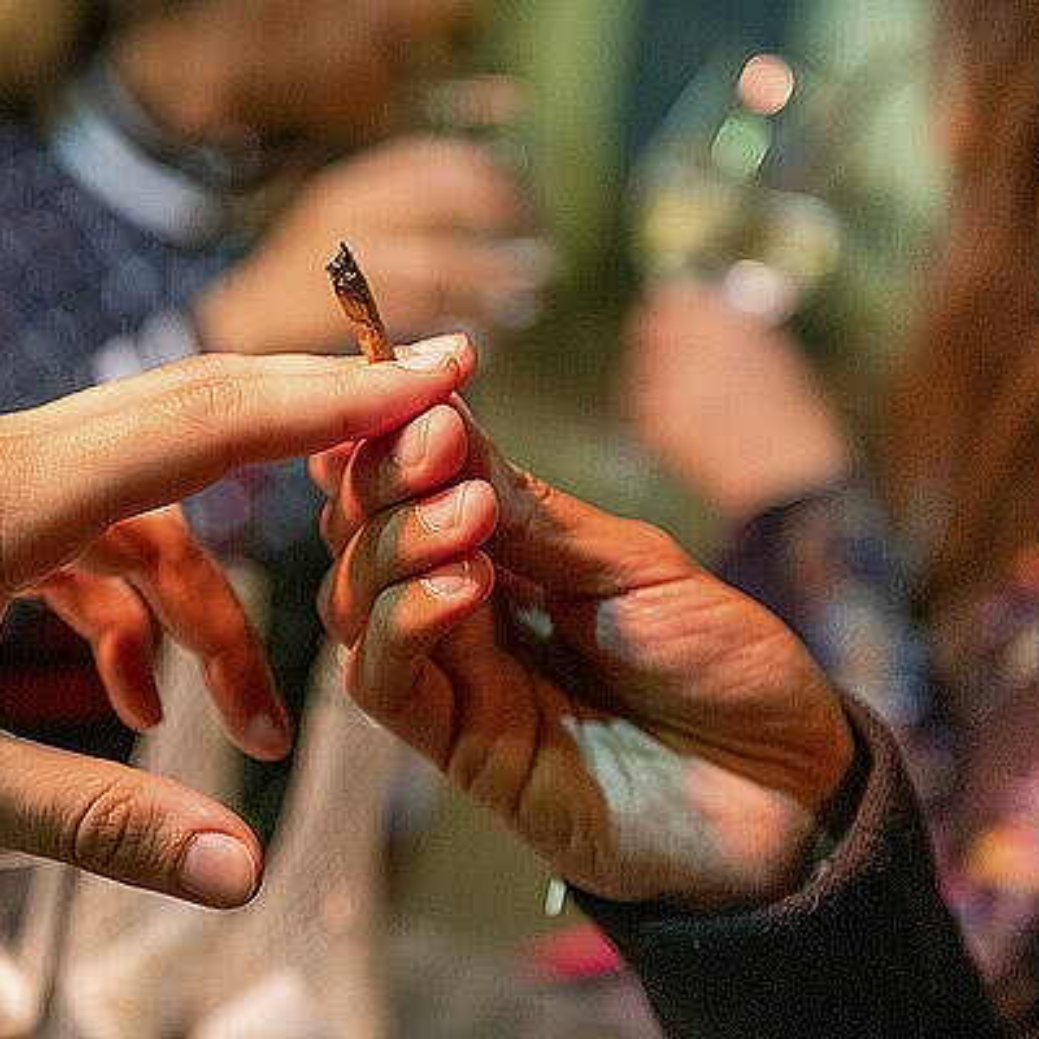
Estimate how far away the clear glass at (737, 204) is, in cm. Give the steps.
Endpoints: (759, 53), (759, 319)
Real size ≈ 15.3 cm
Size in the image = 319 - 53 = 266 px
Focal length ≈ 1520 px
Distance from the camera = focal length × real size / size in the image = 1520 × 15.3 / 266 = 87.4 cm
